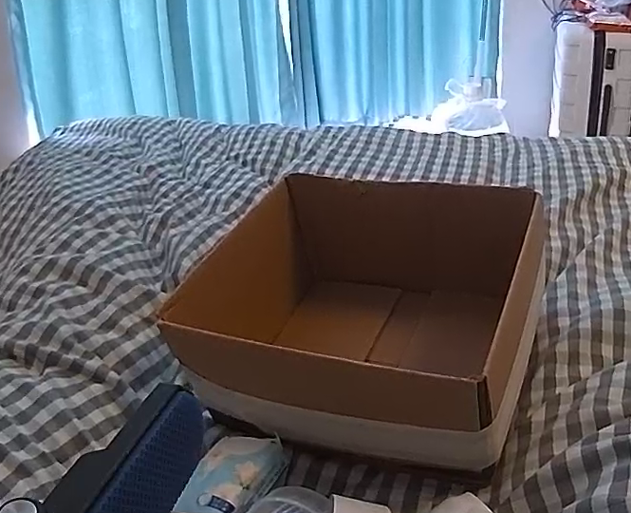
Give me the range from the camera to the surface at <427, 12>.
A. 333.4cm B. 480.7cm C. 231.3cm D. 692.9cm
C
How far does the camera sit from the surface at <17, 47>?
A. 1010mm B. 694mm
A
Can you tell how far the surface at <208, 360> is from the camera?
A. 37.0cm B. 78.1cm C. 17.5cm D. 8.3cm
A
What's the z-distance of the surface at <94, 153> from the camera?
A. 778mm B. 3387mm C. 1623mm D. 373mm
A
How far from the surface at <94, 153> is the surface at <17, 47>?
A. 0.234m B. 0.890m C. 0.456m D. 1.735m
C
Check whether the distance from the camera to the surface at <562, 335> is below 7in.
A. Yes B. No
B
